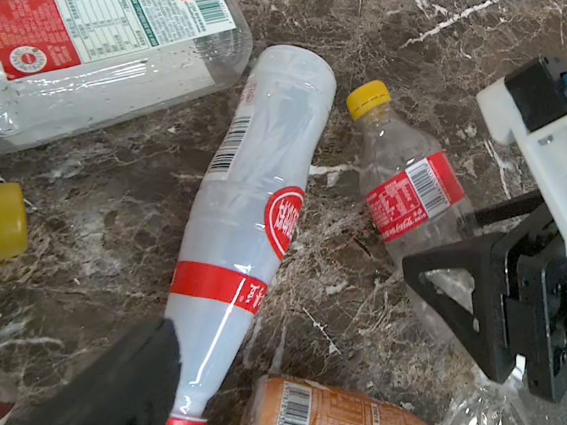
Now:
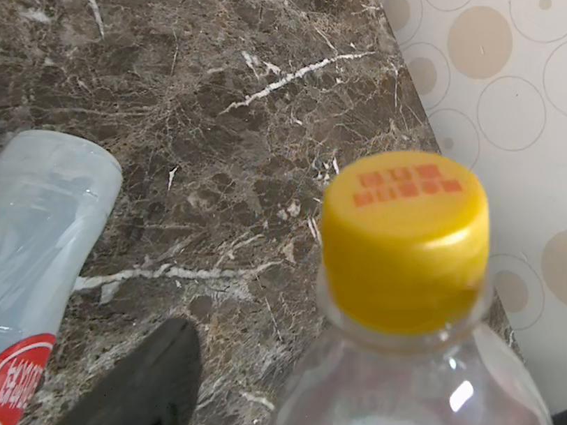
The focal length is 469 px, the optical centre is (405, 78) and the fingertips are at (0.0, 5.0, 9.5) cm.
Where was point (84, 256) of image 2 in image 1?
[316, 139]
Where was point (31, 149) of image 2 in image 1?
[276, 57]
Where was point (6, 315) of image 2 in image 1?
[275, 169]
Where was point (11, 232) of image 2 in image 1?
[271, 113]
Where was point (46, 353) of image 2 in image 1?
[299, 206]
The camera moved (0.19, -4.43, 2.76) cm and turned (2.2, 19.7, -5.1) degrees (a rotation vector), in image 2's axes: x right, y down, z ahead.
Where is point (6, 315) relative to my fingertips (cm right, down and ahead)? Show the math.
In image 1: (275, 169)
Lens distortion: small
Without the rotation = (275, 169) rotated by (-2.2, -19.7, 5.1) degrees = (61, 184)
Disparity in y = 184 − 315 = -131 px
Pixels from centre = 184 − 78 = 106 px
Depth = (focal length × move down − pixels from centre × move ahead) / disparity = (469 × (-4.43) − 106 × 2.76) / (-131) = (-2077.67 − 292.56) / (-131) = -2370.23 / (-131) = 18.1 cm
Right of the camera ≈ -15.4 cm
Down from the camera ≈ 8.6 cm
From the fingertips = (right, down, depth) − fingertips = (-15.4, 8.6, 18.1) − (0.0, 5.0, 9.5) = (-15.4, 3.6, 8.6) cm
Between the fingers? no
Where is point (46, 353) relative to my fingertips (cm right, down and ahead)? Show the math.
In image 1: (299, 206)
Lens distortion: small
Without the rotation = (299, 206) rotated by (-2.2, -19.7, 5.1) degrees = (90, 228)
Disparity in y = 228 − 353 = -125 px
Pixels from centre = 228 − 78 = 150 px
Depth = (focal length × move down − pixels from centre × move ahead) / disparity = (469 × (-4.43) − 150 × 2.76) / (-125) = (-2077.67 − 414) / (-125) = -2491.67 / (-125) = 19.9 cm
Right of the camera ≈ -15.3 cm
Down from the camera ≈ 10.9 cm
From the fingertips = (right, down, depth) − fingertips = (-15.3, 10.9, 19.9) − (0.0, 5.0, 9.5) = (-15.3, 5.9, 10.4) cm
Between the fingers? no
